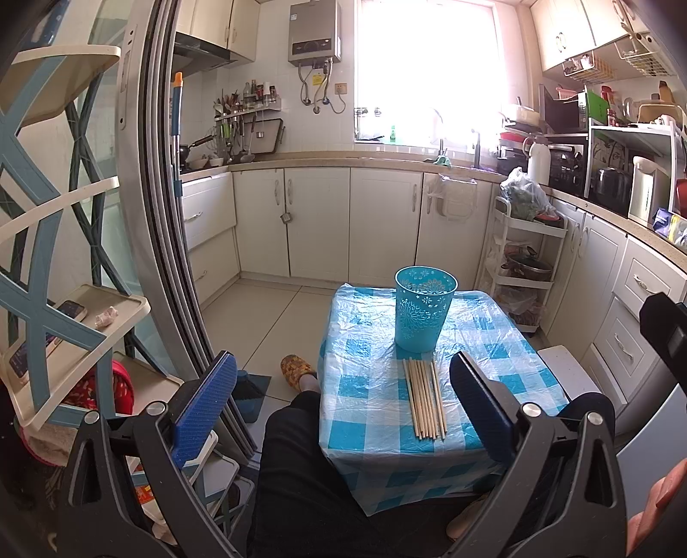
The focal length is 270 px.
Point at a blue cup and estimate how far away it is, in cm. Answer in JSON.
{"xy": [428, 301], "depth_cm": 47.3}
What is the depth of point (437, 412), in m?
0.397
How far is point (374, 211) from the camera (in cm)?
132.7
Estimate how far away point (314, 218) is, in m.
1.414
